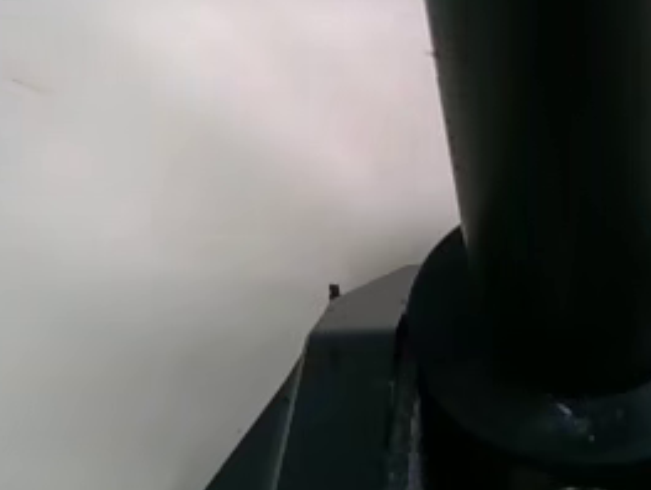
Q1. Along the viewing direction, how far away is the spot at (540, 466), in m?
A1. Approximately 0.068 metres.

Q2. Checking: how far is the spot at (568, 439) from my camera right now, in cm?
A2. Looks like 6.8 centimetres.

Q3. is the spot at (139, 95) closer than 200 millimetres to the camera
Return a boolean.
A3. true

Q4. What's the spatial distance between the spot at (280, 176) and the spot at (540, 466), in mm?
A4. It's about 64 millimetres.

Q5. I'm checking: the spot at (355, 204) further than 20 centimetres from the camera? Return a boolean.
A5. false

